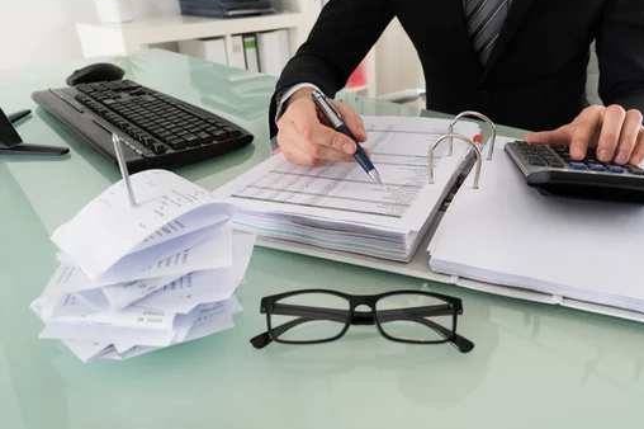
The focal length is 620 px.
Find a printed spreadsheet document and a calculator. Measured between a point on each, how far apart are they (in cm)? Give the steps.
Printed spreadsheet document: at (353, 180), depth ≈ 59.1 cm
Calculator: at (591, 177), depth ≈ 50.7 cm
Difference across the image ≈ 19.9 cm
Depth difference = 59.1 − 50.7 = 8.4 cm
Distance = √(difference across the image² + depth difference²) = √(19.9² + 8.4²) = 21.6 cm
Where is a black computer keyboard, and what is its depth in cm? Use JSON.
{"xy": [143, 123], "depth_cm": 74.7}
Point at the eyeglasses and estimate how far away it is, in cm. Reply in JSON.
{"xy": [342, 315], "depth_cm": 44.4}
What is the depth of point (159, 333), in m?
0.418
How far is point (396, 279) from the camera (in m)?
0.497
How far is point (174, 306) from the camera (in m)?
0.418
